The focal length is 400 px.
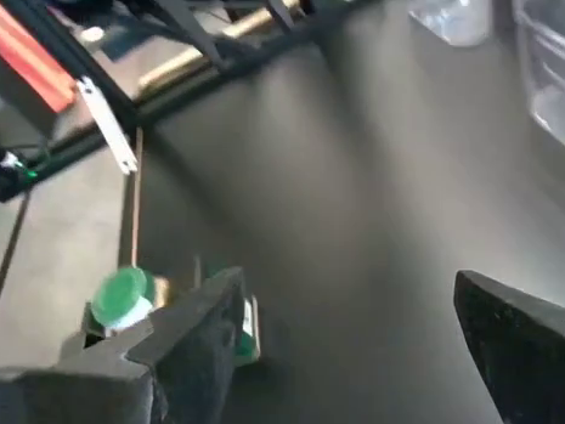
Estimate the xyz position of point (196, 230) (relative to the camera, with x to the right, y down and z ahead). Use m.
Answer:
(-0.099, 0.021, 0.468)

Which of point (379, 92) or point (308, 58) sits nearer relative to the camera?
point (379, 92)

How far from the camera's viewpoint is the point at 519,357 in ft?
0.24

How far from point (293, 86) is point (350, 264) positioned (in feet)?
1.05

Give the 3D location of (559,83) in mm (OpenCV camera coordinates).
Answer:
(209, -98, 280)

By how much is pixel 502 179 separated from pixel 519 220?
1.81 inches

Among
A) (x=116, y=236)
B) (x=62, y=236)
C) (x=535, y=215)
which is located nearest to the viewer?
(x=535, y=215)

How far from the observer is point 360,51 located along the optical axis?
1.798ft

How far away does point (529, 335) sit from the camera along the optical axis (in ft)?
0.23

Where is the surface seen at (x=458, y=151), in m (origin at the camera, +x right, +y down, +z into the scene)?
(0.171, -0.059, 0.369)

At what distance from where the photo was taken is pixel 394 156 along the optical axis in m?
0.40

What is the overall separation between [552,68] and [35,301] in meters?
0.62

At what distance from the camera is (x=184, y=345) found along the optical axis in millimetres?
72

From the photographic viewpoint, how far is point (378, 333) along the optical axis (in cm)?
29.8

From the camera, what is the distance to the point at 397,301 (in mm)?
306

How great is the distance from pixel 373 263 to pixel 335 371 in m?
0.10

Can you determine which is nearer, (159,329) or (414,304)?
(159,329)

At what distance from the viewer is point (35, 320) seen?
502mm

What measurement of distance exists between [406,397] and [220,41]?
0.61 m

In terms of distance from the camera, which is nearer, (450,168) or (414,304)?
(414,304)

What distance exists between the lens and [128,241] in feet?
1.70

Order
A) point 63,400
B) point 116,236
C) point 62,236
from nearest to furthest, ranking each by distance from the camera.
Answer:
point 63,400 < point 116,236 < point 62,236

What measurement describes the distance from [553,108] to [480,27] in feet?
0.56
